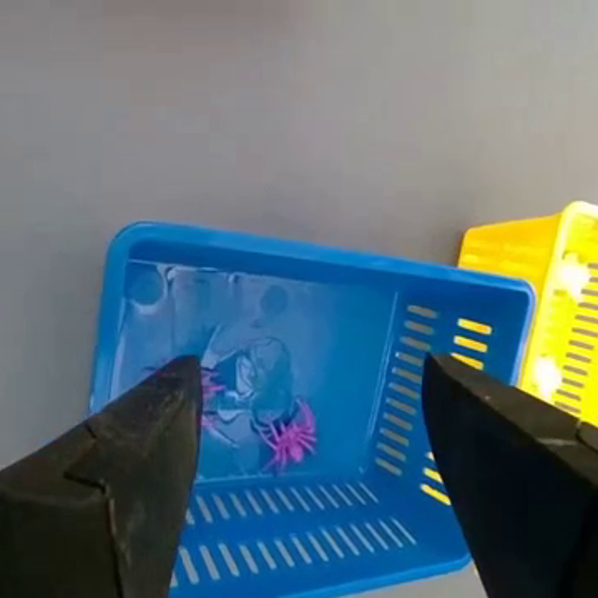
> In this picture, the blue basket at (313, 323) is left of the gripper or right?
A. right B. left
A
> I need the distance between the fingertips and the small purple plastic spider at (289, 437).
A. 57 mm B. 118 mm
B
> How far must I push the gripper forward so the fingertips line up with the blue basket at (313, 323)?
A. 107 mm B. 32 mm C. 59 mm D. 194 mm
A
